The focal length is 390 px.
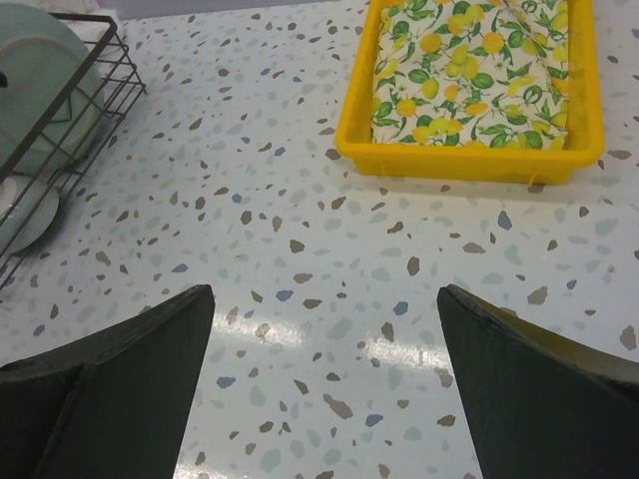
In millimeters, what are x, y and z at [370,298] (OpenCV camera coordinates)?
(43, 53, 391)

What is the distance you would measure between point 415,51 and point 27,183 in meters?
0.507

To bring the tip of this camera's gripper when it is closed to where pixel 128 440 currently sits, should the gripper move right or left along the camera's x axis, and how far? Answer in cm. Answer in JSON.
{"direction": "left", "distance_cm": 4.3}

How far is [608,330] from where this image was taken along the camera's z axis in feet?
1.091

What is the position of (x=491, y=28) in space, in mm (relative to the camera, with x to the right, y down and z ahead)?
(181, -240, 428)

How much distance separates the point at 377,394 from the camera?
0.351 metres

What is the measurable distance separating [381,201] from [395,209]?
0.062 ft

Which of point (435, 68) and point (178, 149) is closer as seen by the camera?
point (435, 68)

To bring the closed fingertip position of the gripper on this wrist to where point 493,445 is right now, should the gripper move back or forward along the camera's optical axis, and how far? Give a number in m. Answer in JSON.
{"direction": "back", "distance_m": 0.049}

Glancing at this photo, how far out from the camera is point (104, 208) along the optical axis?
0.527 metres

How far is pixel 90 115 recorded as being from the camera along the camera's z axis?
554 millimetres

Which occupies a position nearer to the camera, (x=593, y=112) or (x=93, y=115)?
(x=593, y=112)

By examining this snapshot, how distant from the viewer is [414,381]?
1.145 ft

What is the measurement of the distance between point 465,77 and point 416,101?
61 mm

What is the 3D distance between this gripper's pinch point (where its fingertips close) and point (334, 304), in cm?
25.1

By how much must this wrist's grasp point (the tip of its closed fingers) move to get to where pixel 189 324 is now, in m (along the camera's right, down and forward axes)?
(-0.042, 0.007, -0.026)

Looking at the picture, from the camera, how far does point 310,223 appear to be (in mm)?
445

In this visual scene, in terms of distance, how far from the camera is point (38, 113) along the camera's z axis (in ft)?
1.644

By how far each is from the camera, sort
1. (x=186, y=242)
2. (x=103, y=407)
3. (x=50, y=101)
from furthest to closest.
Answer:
(x=50, y=101), (x=186, y=242), (x=103, y=407)

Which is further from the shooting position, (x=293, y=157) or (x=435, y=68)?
(x=293, y=157)

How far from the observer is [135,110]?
0.602 m

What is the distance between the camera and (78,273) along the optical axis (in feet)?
1.595

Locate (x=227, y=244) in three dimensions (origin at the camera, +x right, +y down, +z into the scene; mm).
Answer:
(-116, -1, 456)

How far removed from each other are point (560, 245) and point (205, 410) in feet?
1.237

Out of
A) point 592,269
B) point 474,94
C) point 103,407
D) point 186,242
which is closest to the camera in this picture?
point 103,407

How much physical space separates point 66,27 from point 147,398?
1.951 feet

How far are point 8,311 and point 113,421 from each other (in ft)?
1.769
